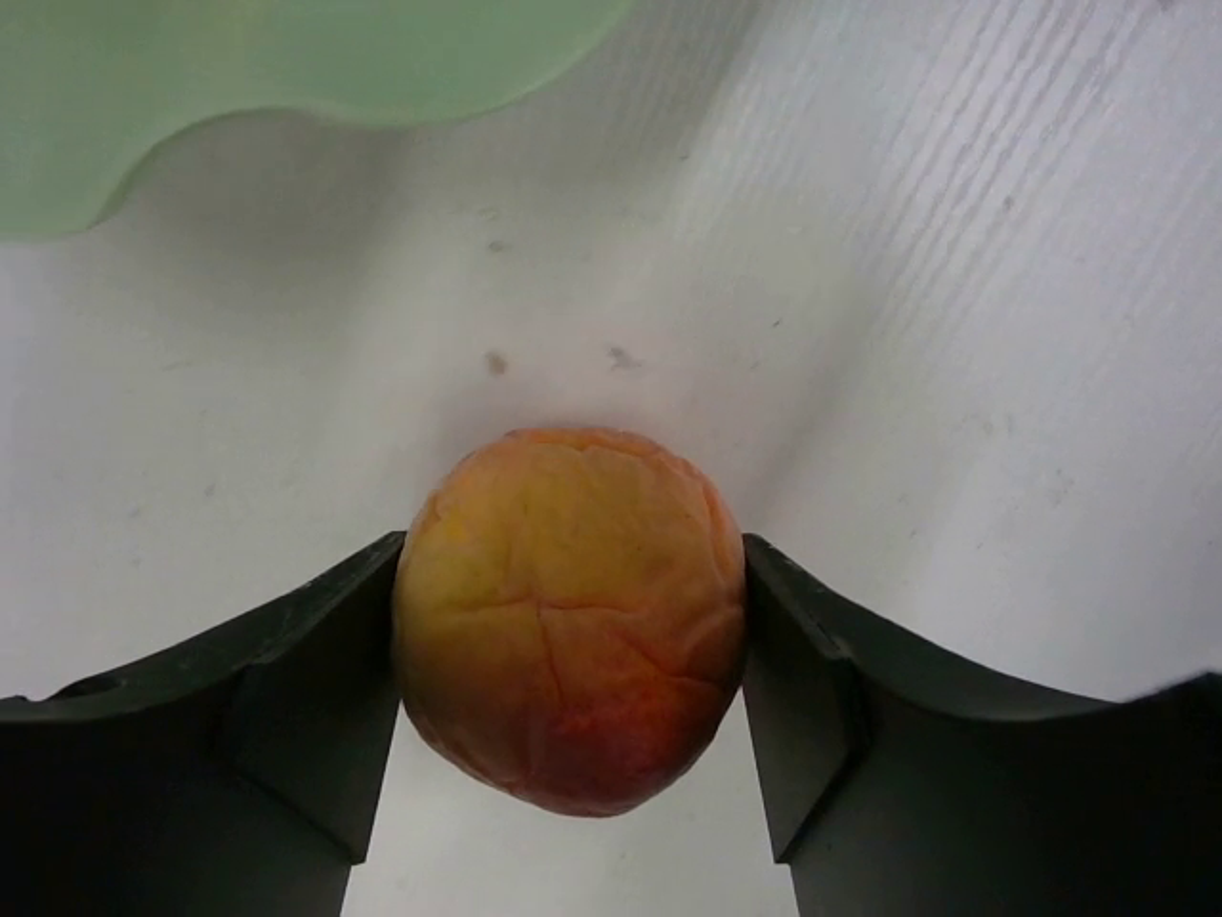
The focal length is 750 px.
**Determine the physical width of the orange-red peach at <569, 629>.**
2 inches

